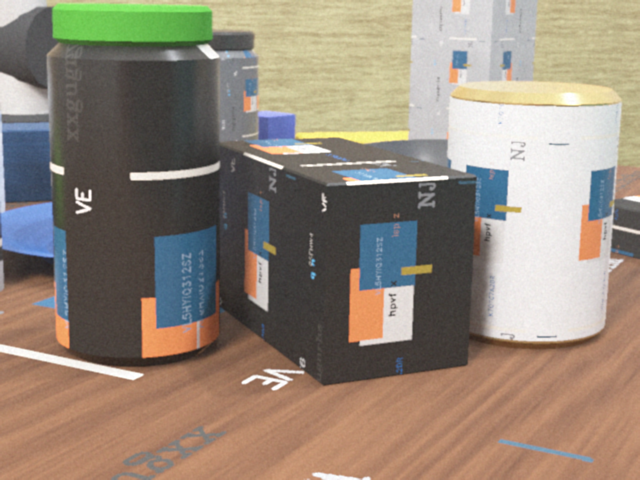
**depth of the box located at (347,255)
[1] 614mm [2] 424mm [3] 1285mm [4] 888mm**
2

**Is the distance from the camera to the spot at (136,1) smaller than the distance from the camera to the can located at (538,207)?
[1] Yes [2] No**
2

**How far would I have to move to get from the spot at (542,173) to the spot at (592,251) in a straight line?
[1] 12mm [2] 43mm [3] 23mm**
2

